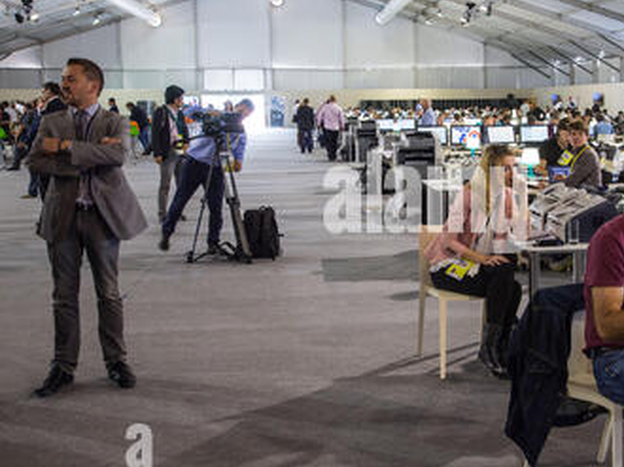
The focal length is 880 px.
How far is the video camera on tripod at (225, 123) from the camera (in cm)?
735.5
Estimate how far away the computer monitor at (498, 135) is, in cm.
1153.9
